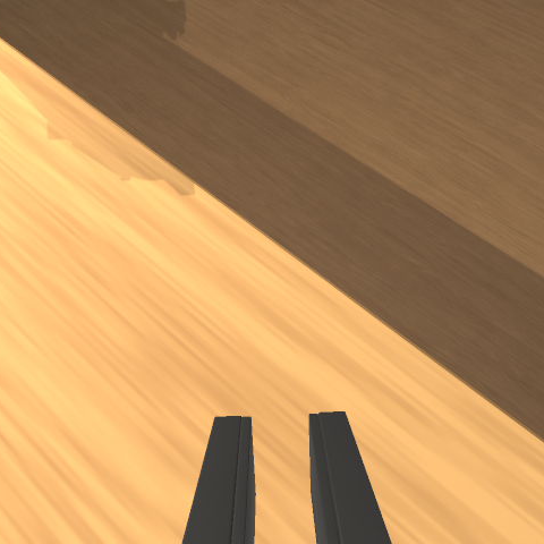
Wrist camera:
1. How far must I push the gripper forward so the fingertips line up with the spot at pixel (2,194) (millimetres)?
I'd say 188 mm.
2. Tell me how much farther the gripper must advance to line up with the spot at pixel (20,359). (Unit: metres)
0.126 m ahead.
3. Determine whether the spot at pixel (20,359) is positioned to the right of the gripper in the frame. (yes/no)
no
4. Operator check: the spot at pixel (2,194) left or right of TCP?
Going by the photo, left.
